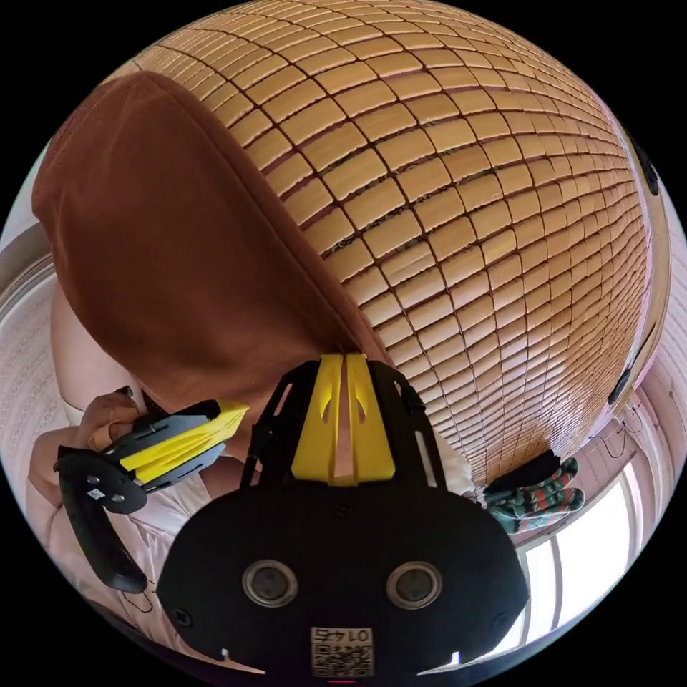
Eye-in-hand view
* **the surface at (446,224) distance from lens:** 12.2 cm
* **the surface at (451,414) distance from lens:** 23.9 cm
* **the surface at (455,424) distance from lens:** 25.2 cm
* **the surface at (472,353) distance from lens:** 18.8 cm
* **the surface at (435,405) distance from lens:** 22.8 cm
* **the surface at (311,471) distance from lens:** 5.8 cm
